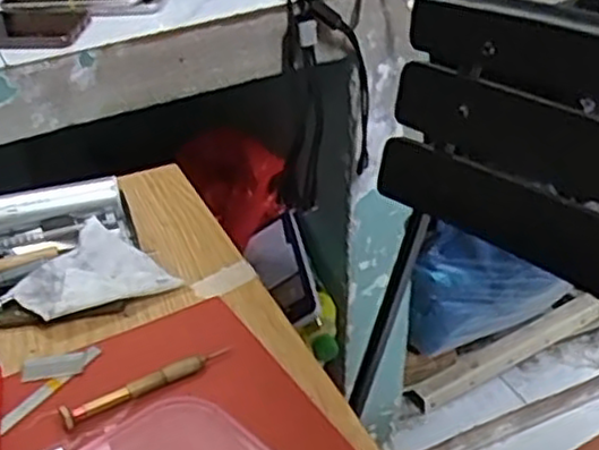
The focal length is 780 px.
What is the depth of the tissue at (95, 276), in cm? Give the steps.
Edge pixels: (8, 294), (182, 281)
Real size across the view ≈ 12.1 cm
Size in the image = √((182 − 8)² + (294 − 281)²) = 174 px
Distance from the camera = focal length × real size ÷ size in the image = 780 × 12.1 ÷ 174 = 54.2 cm
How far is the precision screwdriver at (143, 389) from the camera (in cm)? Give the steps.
Edge pixels: (62, 422), (227, 348)
Real size across the view ≈ 10.5 cm
Size in the image = √((227 − 62)² + (422 − 348)²) = 181 px
Distance from the camera = focal length × real size ÷ size in the image = 780 × 10.5 ÷ 181 = 45.2 cm
